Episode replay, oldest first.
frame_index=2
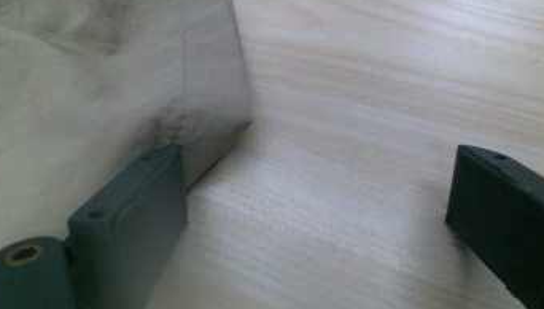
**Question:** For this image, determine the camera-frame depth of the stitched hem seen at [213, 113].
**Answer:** About 10.6cm

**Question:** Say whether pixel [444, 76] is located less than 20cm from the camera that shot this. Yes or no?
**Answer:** Yes

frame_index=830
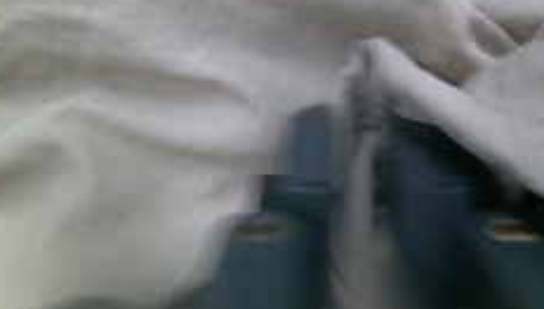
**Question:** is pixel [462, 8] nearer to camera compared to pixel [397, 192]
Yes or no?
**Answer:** No

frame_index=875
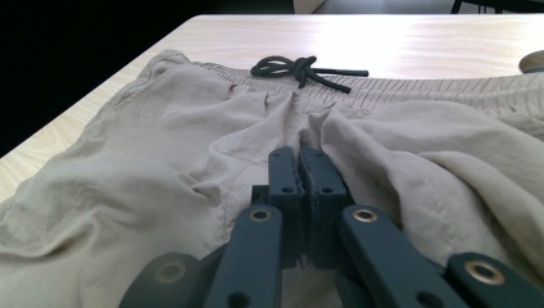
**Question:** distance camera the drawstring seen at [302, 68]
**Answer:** About 28.8cm

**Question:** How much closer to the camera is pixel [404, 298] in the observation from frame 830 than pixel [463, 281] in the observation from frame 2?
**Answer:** 2.4cm

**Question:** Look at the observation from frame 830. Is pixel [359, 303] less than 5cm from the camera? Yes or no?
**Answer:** No

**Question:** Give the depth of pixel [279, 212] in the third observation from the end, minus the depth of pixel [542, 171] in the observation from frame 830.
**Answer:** 4.6cm

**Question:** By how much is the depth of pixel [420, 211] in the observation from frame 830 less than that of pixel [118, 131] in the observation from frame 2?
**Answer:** 2.8cm

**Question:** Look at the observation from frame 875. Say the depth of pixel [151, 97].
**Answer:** About 31.2cm

